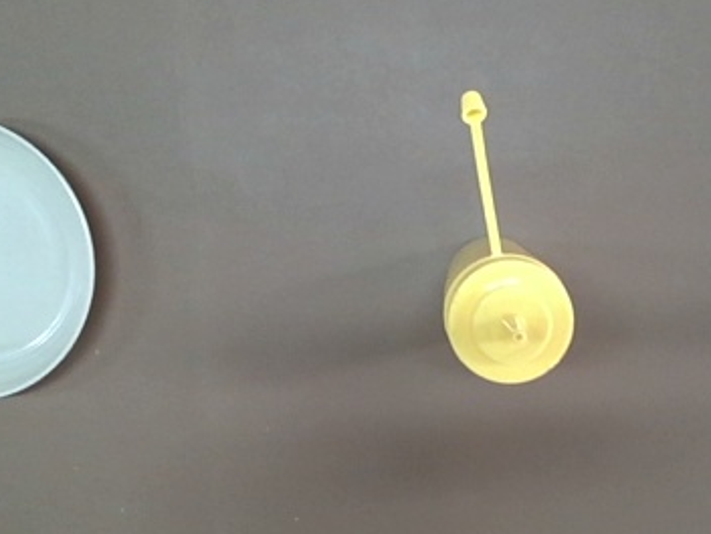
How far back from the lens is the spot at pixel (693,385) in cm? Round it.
53 cm
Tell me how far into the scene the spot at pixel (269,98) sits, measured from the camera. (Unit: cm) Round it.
54 cm
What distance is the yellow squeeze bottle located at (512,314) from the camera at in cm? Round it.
37 cm
